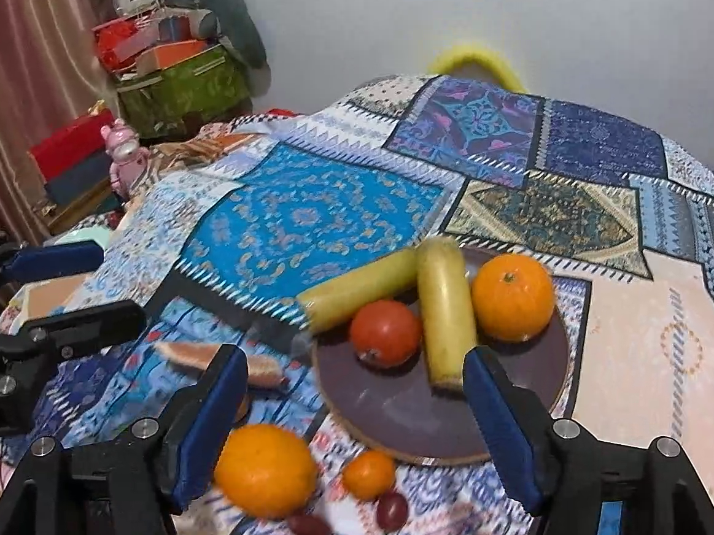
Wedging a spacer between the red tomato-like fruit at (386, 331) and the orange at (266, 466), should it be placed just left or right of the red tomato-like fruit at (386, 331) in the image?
left
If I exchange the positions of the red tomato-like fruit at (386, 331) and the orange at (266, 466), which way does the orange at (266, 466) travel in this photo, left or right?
right
